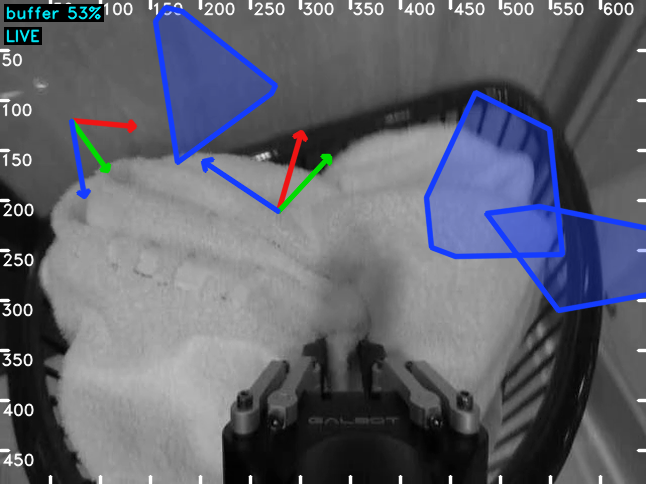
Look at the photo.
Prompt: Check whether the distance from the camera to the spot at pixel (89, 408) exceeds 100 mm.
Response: Yes

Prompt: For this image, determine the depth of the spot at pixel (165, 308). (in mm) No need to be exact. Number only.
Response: 204

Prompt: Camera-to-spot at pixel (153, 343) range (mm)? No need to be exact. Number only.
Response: 202

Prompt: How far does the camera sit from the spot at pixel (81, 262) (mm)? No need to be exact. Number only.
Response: 217

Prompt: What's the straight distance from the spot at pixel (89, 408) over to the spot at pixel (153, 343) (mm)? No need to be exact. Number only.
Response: 49

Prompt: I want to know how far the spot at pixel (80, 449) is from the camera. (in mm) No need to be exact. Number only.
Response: 198

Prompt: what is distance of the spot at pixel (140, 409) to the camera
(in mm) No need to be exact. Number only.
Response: 196

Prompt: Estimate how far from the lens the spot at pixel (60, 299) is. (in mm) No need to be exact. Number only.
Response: 227

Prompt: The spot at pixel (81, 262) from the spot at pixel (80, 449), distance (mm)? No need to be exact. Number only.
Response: 89

